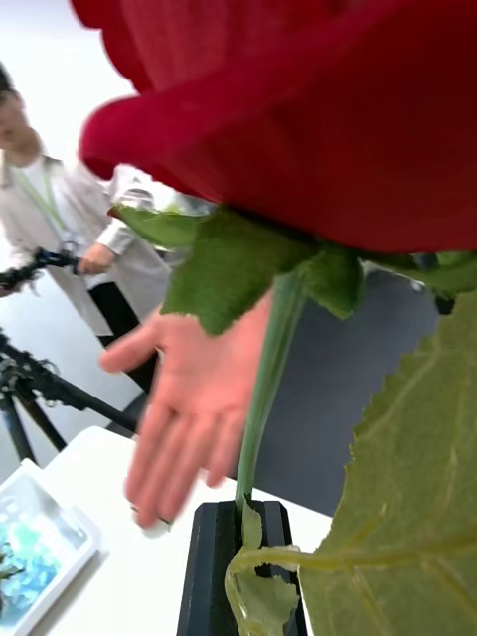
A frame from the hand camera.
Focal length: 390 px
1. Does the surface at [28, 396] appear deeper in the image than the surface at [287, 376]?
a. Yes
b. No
b
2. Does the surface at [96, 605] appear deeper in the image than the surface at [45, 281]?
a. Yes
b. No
b
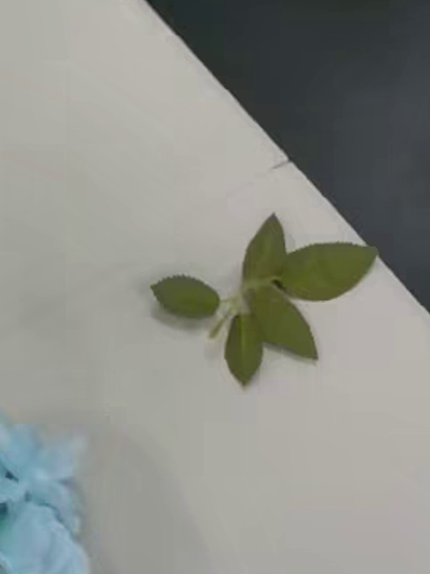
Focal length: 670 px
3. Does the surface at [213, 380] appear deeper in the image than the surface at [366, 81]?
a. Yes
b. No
b
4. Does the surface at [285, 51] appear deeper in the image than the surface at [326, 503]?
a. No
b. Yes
b
